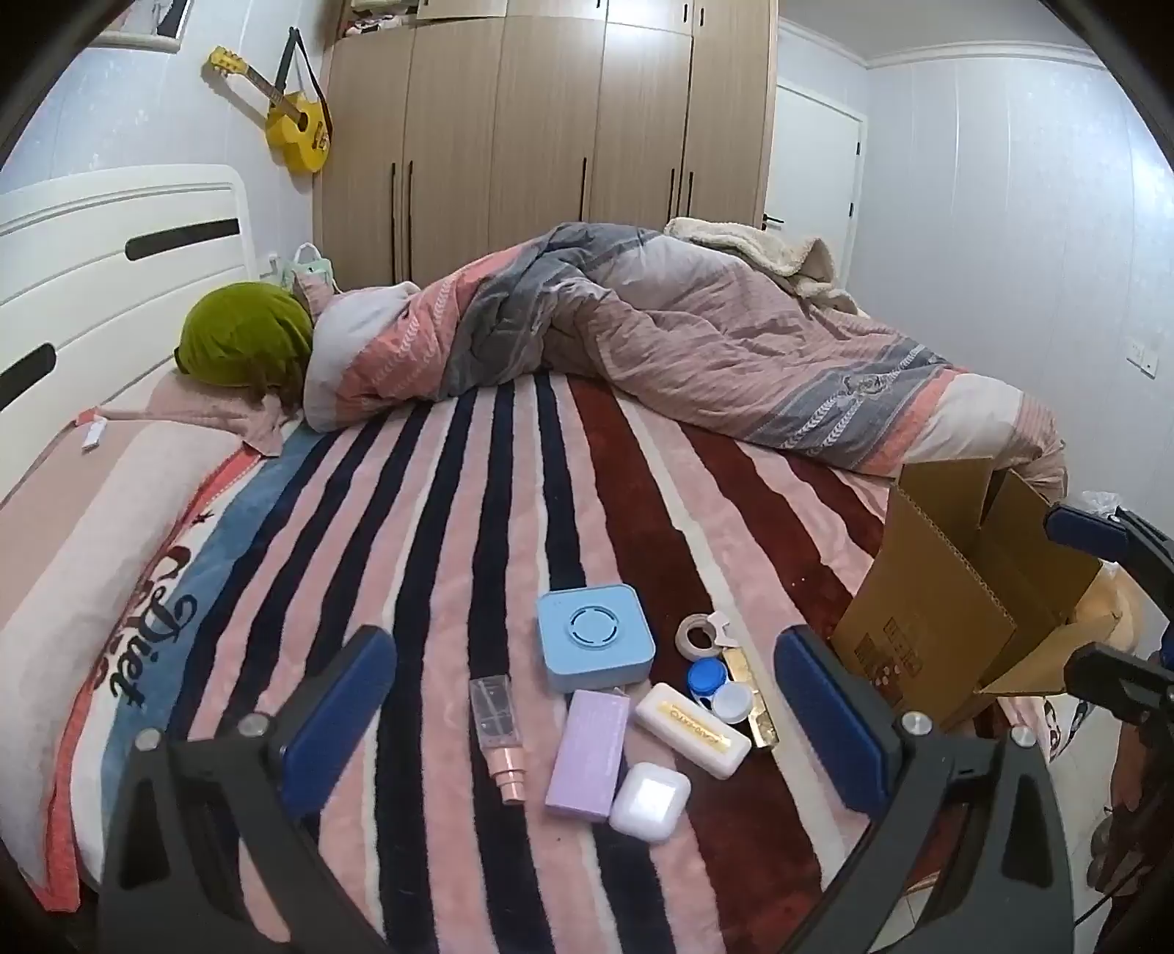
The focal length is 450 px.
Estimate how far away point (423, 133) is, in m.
1.406
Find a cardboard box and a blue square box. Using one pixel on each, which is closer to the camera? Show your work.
Cardboard box: at (963, 604), depth ≈ 18.0 cm
Blue square box: at (593, 630), depth ≈ 32.3 cm
Compare the depths: 18.0 < 32.3
Closer: cardboard box
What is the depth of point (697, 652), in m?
0.332
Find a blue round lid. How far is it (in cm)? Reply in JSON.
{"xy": [706, 674], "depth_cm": 31.0}
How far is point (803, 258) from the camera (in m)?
0.844
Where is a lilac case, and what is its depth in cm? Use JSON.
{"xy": [588, 756], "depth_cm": 24.2}
